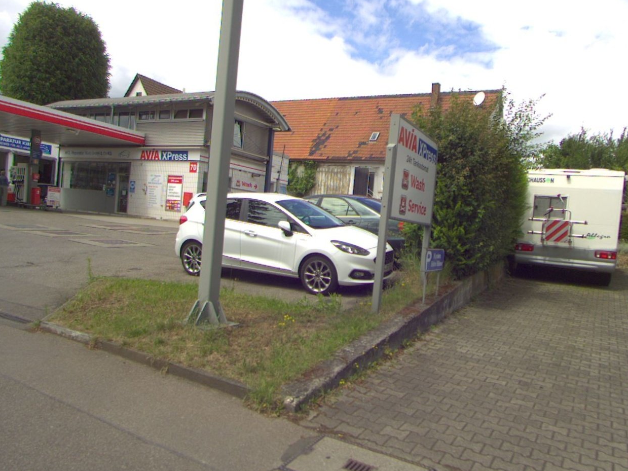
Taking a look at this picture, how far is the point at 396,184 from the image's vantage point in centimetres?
621

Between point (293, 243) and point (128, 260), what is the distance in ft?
14.2

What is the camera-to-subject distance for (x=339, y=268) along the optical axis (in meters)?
7.57

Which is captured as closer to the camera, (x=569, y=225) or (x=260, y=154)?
(x=569, y=225)

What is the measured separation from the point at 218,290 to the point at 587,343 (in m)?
4.95

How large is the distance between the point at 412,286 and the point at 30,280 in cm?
607

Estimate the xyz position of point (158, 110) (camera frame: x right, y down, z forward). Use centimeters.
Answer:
(-824, -642, 2738)

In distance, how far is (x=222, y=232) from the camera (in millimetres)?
5189

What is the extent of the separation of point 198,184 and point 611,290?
770 inches

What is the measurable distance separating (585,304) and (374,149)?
30.2 metres

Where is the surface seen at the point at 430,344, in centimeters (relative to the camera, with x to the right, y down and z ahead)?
(143, 129, 603)

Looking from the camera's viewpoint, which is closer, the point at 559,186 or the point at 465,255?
the point at 465,255

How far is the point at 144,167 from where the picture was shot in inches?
1090

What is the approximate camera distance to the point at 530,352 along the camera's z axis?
6.00 m

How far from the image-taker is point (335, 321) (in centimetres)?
594

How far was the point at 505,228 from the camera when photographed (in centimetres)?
943

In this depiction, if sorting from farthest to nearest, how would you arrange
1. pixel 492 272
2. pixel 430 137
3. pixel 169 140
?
pixel 169 140
pixel 492 272
pixel 430 137

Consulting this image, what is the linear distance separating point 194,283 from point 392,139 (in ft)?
13.7

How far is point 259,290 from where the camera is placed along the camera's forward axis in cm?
803

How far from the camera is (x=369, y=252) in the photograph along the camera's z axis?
7.68 m

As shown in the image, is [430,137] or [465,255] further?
[465,255]

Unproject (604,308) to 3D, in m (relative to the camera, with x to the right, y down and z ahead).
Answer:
(5.46, 1.30, 9.07)

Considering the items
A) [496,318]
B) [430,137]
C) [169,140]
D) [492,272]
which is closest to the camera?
[430,137]
